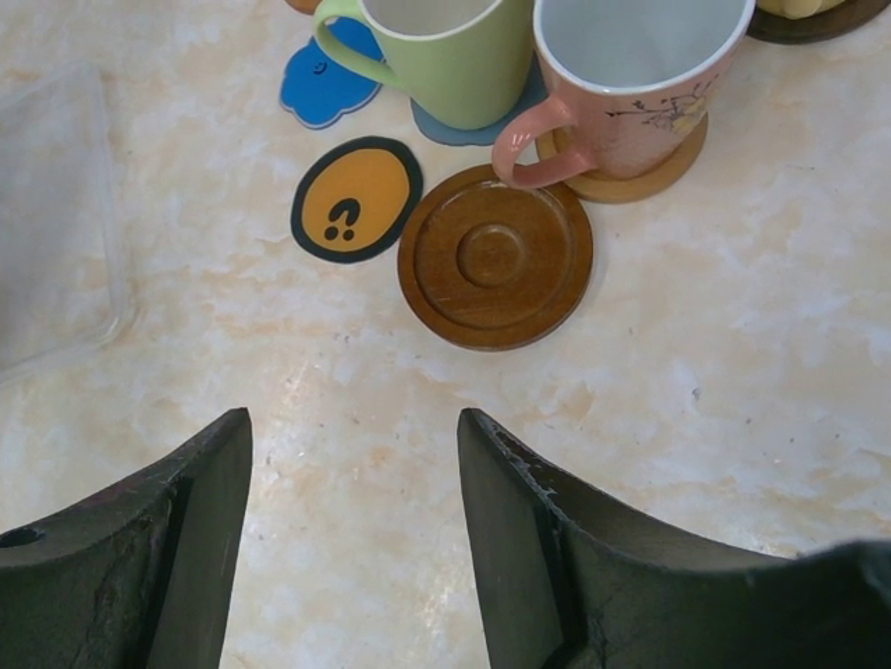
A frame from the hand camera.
[request] A cursor meant for the pink flowered cup at pixel (634,55) was placed on the pale green cup at pixel (458,42) by mistake. Which direction, as seen in this photo, corrects it: right or left?
[reply] Right
[request] If you sort the pale green cup at pixel (458,42) and the pink flowered cup at pixel (634,55) by x ascending, which is at index 0, the pink flowered cup at pixel (634,55) or the pale green cup at pixel (458,42)?
[reply] The pale green cup
[request] If the image were rotated a full 360 degrees, which side would the dark brown coaster at pixel (774,28) be on, left or right?
[reply] Right
